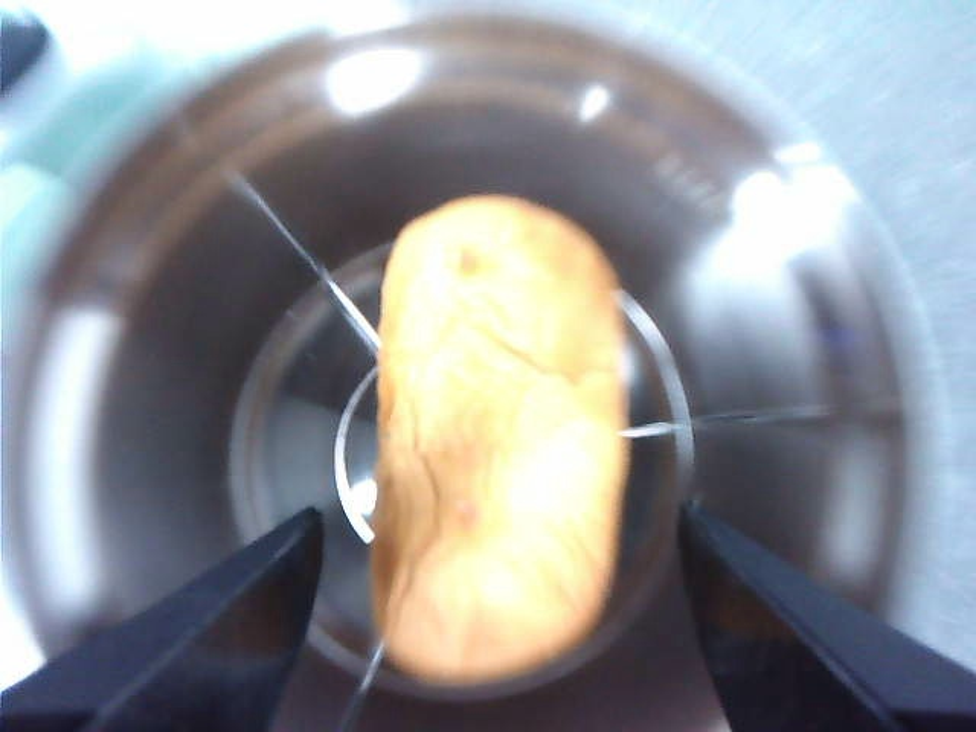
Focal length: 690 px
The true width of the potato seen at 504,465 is 0.045 m.
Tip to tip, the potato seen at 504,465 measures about 0.088 m.
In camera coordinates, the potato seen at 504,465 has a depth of 0.120 m.
